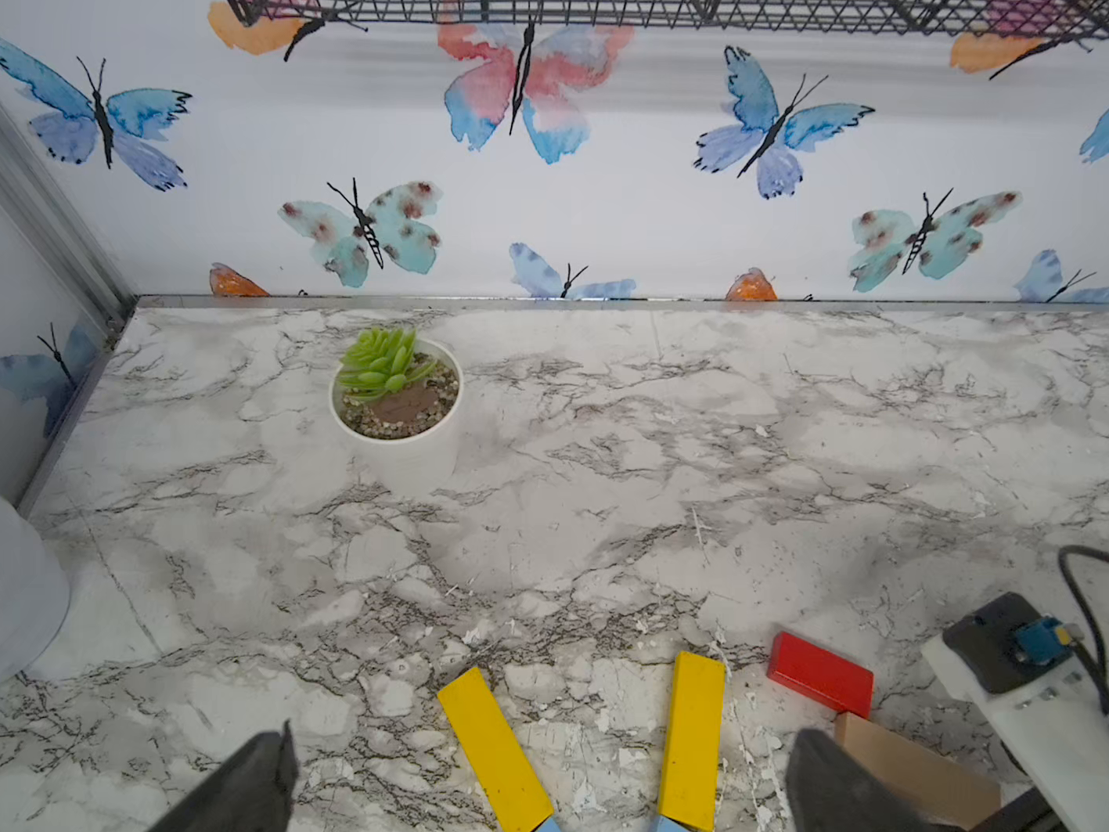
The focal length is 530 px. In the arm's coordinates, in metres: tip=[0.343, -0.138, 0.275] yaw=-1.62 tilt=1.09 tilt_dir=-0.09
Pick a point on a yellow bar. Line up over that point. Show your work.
Yellow bar: pixel (508, 778)
Spot straight below the gripper: (497, 818)
Error right in the image ≈ 0.006 m
Error up in the image ≈ 0.018 m
Image right, in the arm's axes = (cos(yaw), sin(yaw)) = (cos(-1.62), sin(-1.62)) = (-0.049, -0.999)
Image up, in the arm's axes = (-sin(yaw), cos(yaw)) = (0.999, -0.049)
Move = error right × image right + error up × image up = 0.006 × (-0.049, -0.999) + 0.018 × (0.999, -0.049) = (0.018, -0.007) m
Goal = tip + move = (0.343, -0.138) + (0.018, -0.007) = (0.361, -0.145) m
Distance to move = √(0.018² + (-0.007)²) = 0.019 m
Lined up before moving (within 0.02 m)? 0.019 < 0.02, so yes
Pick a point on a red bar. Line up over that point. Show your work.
Red bar: pixel (805, 667)
Spot straight below the gripper: (497, 818)
Error right in the image ≈ 0.200 m
Error up in the image ≈ 0.078 m
Image right, in the arm's axes = (cos(yaw), sin(yaw)) = (cos(-1.62), sin(-1.62)) = (-0.049, -0.999)
Image up, in the arm's axes = (-sin(yaw), cos(yaw)) = (0.999, -0.049)
Move = error right × image right + error up × image up = 0.200 × (-0.049, -0.999) + 0.078 × (0.999, -0.049) = (0.068, -0.204) m
Goal = tip + move = (0.343, -0.138) + (0.068, -0.204) = (0.411, -0.342) m
Distance to move = √(0.068² + (-0.204)²) = 0.215 m
Lined up before moving (within 0.02 m)? 0.215 ≥ 0.02, so no
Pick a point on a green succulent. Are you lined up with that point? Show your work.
Green succulent: pixel (377, 360)
Spot straight below the gripper: (497, 818)
Error right in the image ≈ -0.087 m
Error up in the image ≈ 0.229 m
Image right, in the arm's axes = (cos(yaw), sin(yaw)) = (cos(-1.62), sin(-1.62)) = (-0.049, -0.999)
Image up, in the arm's axes = (-sin(yaw), cos(yaw)) = (0.999, -0.049)
Move = error right × image right + error up × image up = -0.087 × (-0.049, -0.999) + 0.229 × (0.999, -0.049) = (0.233, 0.076) m
Goal = tip + move = (0.343, -0.138) + (0.233, 0.076) = (0.576, -0.062) m
Distance to move = √(0.233² + 0.076²) = 0.245 m
Lined up (within 0.02 m)? 0.245 ≥ 0.02, so no
